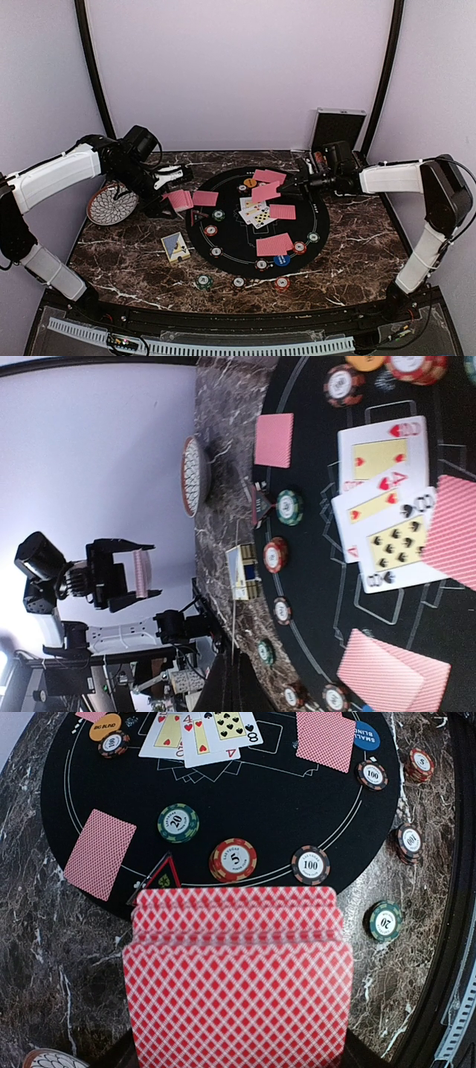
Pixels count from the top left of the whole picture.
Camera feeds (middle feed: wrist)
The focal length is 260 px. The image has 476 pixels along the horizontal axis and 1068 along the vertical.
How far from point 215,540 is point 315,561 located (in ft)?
1.143

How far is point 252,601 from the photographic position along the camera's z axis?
1.392ft

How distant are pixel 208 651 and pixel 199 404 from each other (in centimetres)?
73.3

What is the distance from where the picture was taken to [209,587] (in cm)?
67.0

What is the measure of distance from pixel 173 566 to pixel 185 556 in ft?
0.169

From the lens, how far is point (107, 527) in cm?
71.5

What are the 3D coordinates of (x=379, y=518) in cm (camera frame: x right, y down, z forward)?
(11.9, -1.3, 18.2)

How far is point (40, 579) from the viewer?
329mm

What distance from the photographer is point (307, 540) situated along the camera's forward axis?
0.274 metres

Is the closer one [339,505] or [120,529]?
[339,505]

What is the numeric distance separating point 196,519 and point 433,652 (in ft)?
2.164

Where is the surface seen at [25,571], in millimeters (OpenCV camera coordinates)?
(-319, 56, 304)

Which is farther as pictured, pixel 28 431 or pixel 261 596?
pixel 28 431

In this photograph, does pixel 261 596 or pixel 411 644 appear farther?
pixel 261 596

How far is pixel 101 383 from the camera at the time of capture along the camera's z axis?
592mm

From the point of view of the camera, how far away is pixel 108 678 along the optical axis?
0.916 m

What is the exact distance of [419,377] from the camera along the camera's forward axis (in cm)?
11.4
